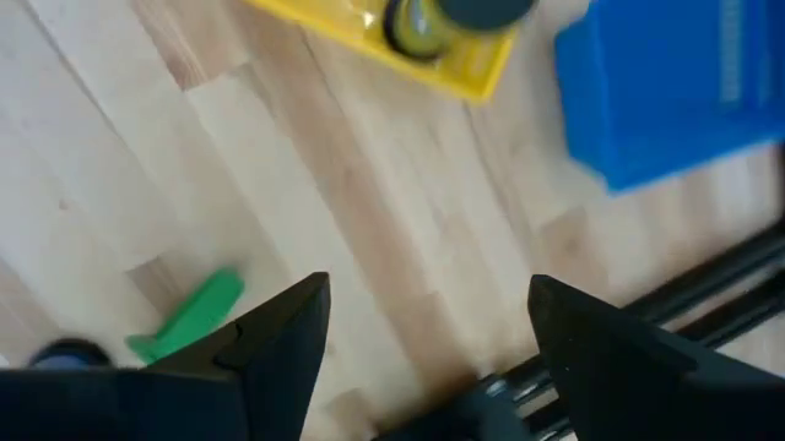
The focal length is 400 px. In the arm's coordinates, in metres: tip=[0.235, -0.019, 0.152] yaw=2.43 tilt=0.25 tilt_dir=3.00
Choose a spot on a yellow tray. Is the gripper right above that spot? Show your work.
Yellow tray: pixel (464, 72)
Spot straight below the gripper: (358, 197)
Error right in the image ≈ 0.063 m
Error up in the image ≈ 0.079 m
Image right, in the arm's axes = (cos(yaw), sin(yaw)) = (cos(2.43), sin(2.43)) = (-0.757, 0.653)
Image up, in the arm's axes = (-sin(yaw), cos(yaw)) = (-0.653, -0.757)
Move = error right × image right + error up × image up = 0.063 × (-0.757, 0.653) + 0.079 × (-0.653, -0.757) = (-0.099, -0.019) m
New position = tip + move = (0.235, -0.019) + (-0.099, -0.019) = (0.136, -0.038) m
Distance to move = √((-0.099)² + (-0.019)²) = 0.101 m
Lined up (within 0.02 m)? 0.101 ≥ 0.02, so no
